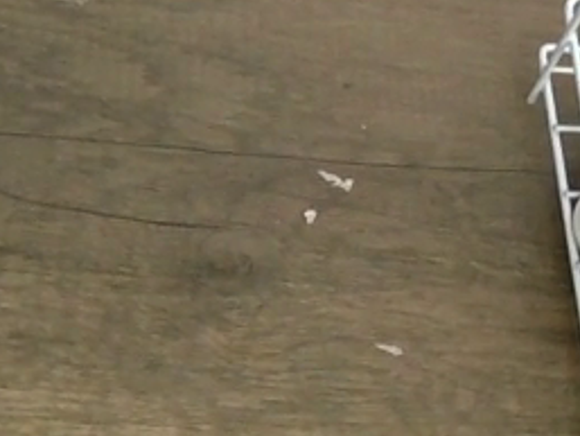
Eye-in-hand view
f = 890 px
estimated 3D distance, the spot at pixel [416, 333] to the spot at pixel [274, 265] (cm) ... 6.1
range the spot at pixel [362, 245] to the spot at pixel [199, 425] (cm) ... 9.5
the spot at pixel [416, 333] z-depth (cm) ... 35.0
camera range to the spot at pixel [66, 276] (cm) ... 32.7
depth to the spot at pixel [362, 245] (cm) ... 35.8
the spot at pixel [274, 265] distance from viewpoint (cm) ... 34.7
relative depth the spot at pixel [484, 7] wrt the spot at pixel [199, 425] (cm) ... 9.3
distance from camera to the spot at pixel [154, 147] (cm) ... 35.2
